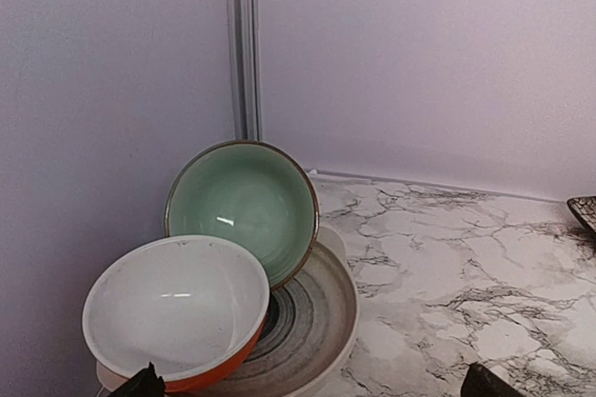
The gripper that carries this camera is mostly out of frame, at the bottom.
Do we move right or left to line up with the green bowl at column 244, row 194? left
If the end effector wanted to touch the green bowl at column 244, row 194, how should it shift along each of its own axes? 0.054 m to the left / 0.024 m down / 0.205 m forward
